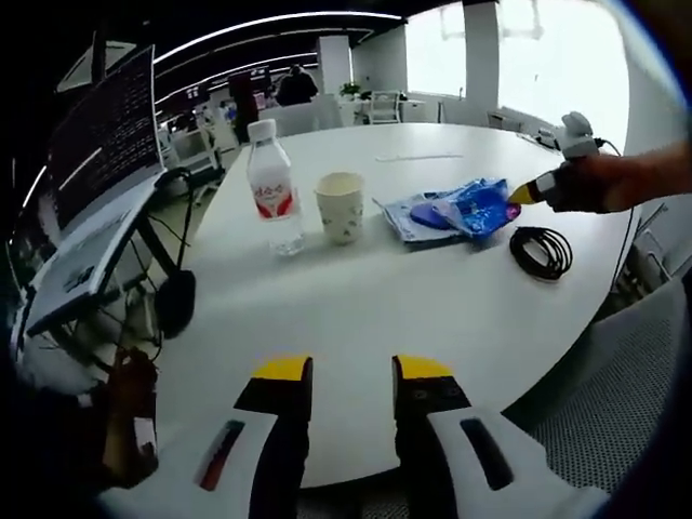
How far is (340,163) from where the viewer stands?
56.4 centimetres

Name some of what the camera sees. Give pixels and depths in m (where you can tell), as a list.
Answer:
- clear water bottle [271,193]
- grey mesh chair [616,400]
- round white table [356,292]: 0.249 m
- crumpled blue plastic bag [454,210]: 0.287 m
- paper cup [341,207]: 0.264 m
- black cable coil [541,252]

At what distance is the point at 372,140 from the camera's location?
751mm

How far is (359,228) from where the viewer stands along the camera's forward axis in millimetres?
305

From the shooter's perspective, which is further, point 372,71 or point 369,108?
point 372,71

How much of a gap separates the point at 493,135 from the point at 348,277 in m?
1.283

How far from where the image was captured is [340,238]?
30.2cm

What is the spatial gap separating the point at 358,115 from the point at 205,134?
7.370 feet

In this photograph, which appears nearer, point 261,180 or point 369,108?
point 261,180

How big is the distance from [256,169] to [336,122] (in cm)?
104.7

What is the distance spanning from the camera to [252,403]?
6.6 centimetres

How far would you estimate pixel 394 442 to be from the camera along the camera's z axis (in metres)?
0.131

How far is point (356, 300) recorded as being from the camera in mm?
241

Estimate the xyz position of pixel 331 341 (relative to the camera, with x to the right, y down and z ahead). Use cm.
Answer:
(-2.0, 7.9, 20.6)

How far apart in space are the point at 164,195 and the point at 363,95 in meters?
3.327

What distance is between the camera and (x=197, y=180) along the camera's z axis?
2.194m

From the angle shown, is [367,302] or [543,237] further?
[543,237]

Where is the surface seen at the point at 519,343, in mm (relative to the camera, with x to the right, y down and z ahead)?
(172, 88, 178)
